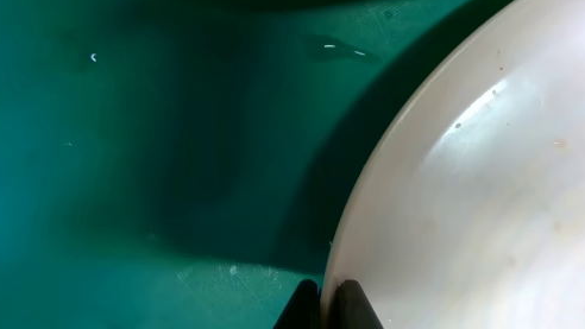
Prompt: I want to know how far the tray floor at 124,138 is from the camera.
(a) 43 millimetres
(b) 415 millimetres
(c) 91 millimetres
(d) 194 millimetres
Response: c

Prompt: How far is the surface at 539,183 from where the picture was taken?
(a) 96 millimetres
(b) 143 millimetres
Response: a

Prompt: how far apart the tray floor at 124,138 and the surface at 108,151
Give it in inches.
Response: 0.2 inches

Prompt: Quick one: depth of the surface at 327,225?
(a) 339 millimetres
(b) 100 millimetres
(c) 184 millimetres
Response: b

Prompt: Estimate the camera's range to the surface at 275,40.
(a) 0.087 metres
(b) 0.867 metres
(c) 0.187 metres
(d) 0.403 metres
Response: a

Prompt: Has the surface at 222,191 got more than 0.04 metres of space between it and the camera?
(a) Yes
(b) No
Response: a

